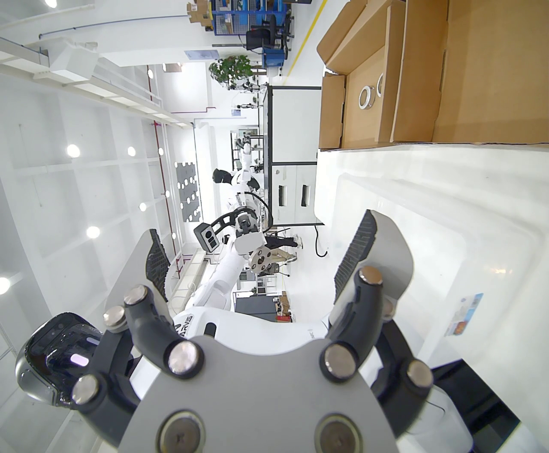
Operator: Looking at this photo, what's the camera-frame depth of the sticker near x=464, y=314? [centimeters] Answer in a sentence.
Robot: In this image, the depth of the sticker near x=464, y=314 is roughly 19.4 centimeters.
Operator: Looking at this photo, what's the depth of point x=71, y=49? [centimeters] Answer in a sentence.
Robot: In this image, the depth of point x=71, y=49 is roughly 274.7 centimeters.
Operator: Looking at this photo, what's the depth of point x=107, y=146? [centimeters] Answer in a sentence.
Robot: In this image, the depth of point x=107, y=146 is roughly 438.9 centimeters.
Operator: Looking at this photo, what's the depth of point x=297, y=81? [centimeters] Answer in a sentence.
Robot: In this image, the depth of point x=297, y=81 is roughly 329.0 centimeters.
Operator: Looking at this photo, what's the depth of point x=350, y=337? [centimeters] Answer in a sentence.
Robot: In this image, the depth of point x=350, y=337 is roughly 6.1 centimeters.
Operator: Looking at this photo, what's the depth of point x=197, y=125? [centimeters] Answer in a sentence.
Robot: In this image, the depth of point x=197, y=125 is roughly 604.6 centimeters.
